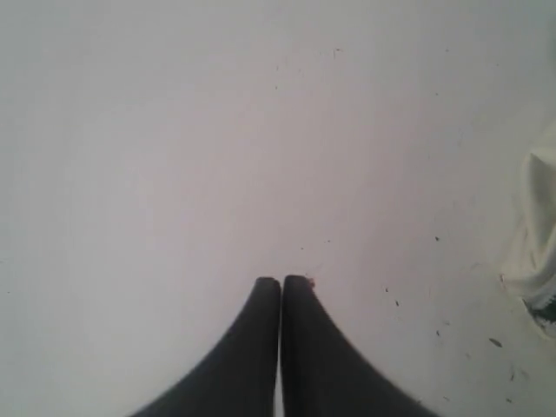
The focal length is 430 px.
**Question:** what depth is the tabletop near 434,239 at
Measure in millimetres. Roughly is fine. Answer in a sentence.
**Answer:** From where the picture was taken, the tabletop near 434,239 is about 280mm away.

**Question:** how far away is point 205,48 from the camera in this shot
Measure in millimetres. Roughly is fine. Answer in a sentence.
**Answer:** The camera sees point 205,48 at a depth of 294mm.

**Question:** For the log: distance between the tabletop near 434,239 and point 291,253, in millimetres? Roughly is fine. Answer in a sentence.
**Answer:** The distance from the tabletop near 434,239 to point 291,253 is 94mm.

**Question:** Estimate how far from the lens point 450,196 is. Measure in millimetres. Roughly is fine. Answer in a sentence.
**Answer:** Looking through the camera, point 450,196 is about 283mm away.

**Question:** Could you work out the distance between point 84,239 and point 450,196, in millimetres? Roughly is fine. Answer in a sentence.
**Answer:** As the crow flies, point 84,239 to point 450,196 is 242mm.

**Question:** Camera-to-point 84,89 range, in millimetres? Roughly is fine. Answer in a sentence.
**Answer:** In this image, the depth of point 84,89 is roughly 295mm.

